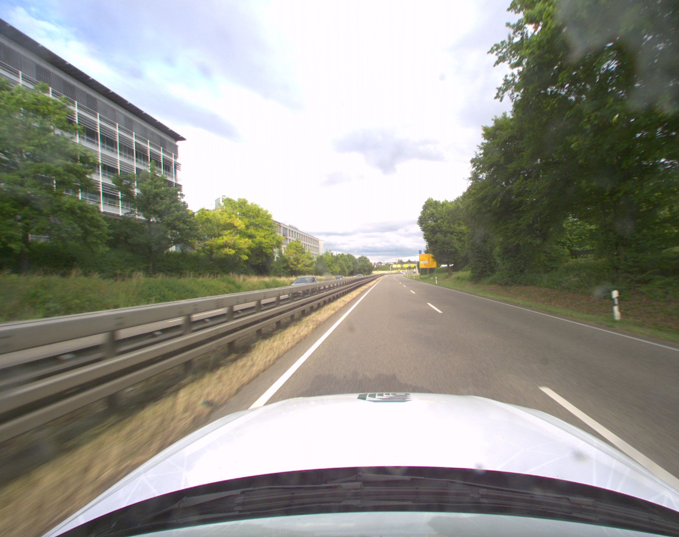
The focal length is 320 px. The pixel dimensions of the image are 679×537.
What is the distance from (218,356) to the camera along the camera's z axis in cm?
634

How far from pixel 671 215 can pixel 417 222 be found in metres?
44.4

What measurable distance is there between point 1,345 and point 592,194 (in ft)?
62.5

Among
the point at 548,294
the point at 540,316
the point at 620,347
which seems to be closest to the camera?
the point at 620,347

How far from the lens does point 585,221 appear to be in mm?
15417

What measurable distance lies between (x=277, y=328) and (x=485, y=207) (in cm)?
2474

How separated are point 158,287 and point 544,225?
26153 mm

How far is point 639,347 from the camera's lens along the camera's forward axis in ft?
18.6

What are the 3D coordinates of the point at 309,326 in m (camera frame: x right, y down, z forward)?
(-0.78, 1.61, 9.23)

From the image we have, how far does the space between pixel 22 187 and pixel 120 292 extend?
10.7m

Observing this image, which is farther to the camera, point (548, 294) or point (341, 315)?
point (548, 294)

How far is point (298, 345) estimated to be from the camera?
7.07 metres

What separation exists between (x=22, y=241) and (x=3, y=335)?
28691 millimetres

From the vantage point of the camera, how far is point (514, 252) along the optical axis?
24239mm

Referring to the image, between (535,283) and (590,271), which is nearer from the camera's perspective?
(590,271)

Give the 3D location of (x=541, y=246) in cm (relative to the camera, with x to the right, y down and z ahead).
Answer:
(1478, -156, 2166)

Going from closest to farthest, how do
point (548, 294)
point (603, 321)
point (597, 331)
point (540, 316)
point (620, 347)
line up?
1. point (620, 347)
2. point (597, 331)
3. point (603, 321)
4. point (540, 316)
5. point (548, 294)

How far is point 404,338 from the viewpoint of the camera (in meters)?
7.19

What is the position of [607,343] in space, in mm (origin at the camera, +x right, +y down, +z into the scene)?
(5584, 1539, 5998)

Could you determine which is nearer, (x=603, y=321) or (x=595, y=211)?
(x=603, y=321)

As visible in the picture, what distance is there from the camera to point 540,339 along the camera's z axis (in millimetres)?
6541

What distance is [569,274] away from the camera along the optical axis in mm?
18071

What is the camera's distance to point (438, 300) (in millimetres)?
17044
